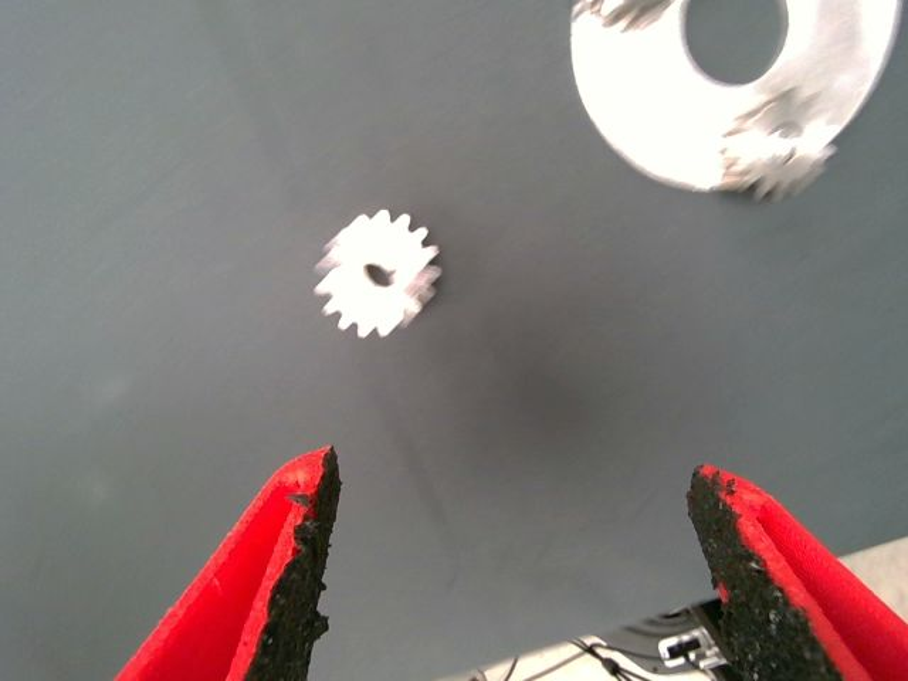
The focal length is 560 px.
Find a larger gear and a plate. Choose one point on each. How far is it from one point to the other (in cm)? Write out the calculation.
Larger gear: at (378, 273), depth ≈ 26.5 cm
Plate: at (667, 128), depth ≈ 25.8 cm
Difference in the image plane ≈ 15.2 cm
Depth difference = 26.5 - 25.8 = 0.7 cm
Distance = √(difference in the image plane² + depth difference²) = √(15.2² + 0.7²) = 15.2 cm
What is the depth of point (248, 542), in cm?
7.3
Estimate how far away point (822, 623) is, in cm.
6.3
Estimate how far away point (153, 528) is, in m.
0.33
